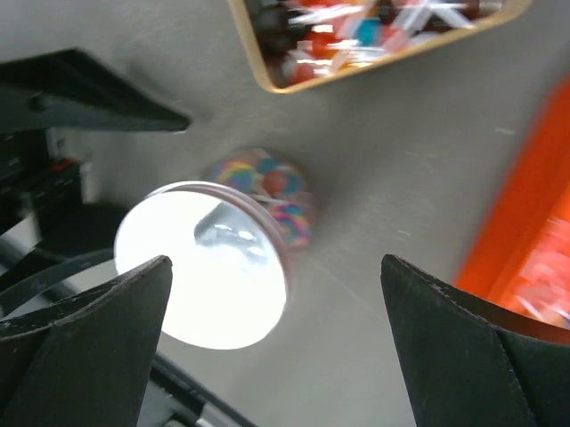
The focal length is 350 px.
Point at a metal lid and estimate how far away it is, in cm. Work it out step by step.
Location: (224, 245)
Edges: (155, 191), (265, 336)
Span in pixels = √((265 − 155)² + (336 − 191)²) = 182 px
Real span ≈ 8.2 cm
Distance = focal length × real span ÷ span in pixels = 350 × 8.2 ÷ 182 = 15.8 cm
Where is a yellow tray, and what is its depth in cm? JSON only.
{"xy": [242, 13], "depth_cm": 19.4}
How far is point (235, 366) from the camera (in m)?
0.32
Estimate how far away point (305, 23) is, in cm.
18.6
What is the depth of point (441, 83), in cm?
19.8
